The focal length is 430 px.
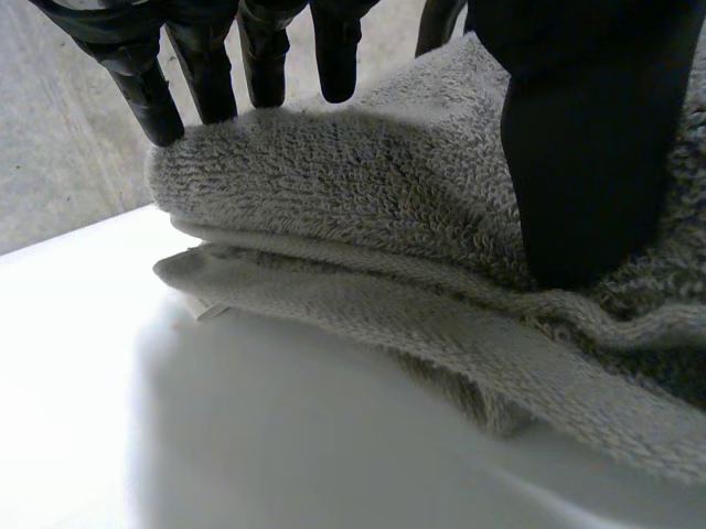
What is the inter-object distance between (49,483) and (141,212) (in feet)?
1.311

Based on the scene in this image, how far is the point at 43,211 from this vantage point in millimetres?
518

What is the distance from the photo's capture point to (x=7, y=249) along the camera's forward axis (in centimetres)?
50.4

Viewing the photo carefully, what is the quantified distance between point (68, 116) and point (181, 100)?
0.135 meters

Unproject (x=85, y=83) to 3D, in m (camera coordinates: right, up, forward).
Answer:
(-0.325, 0.224, 0.519)

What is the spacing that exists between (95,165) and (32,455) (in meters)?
0.404

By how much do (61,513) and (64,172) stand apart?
0.442 metres

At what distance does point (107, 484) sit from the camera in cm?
22.5

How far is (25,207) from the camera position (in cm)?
50.8

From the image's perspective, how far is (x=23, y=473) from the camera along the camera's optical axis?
23.4 cm

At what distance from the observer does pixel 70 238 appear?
1.679 feet

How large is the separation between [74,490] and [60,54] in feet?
1.638

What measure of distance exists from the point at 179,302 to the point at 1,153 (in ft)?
1.046

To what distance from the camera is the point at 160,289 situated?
1.282ft

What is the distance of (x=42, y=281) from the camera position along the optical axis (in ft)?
1.390

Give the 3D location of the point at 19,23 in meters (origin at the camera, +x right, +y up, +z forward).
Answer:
(-0.370, 0.270, 0.476)

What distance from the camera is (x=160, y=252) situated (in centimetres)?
45.4

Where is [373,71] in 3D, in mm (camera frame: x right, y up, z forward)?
(33, 340, 742)
